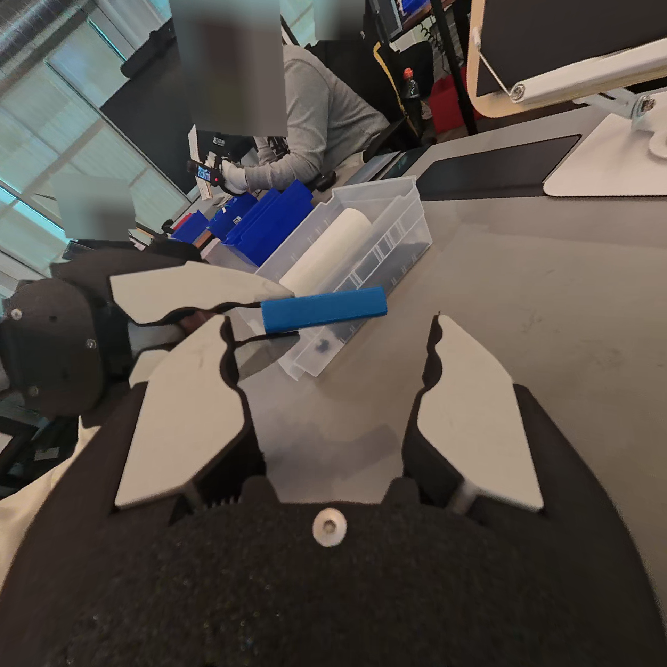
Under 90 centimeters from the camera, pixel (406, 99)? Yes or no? No.
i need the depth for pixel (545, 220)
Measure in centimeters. 32.4 centimeters.
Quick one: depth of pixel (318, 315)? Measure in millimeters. 132 millimeters.
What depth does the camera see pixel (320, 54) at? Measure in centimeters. 115.0 centimeters.
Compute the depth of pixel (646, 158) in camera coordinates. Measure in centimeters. 28.8 centimeters.
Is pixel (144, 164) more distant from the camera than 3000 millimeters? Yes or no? Yes.
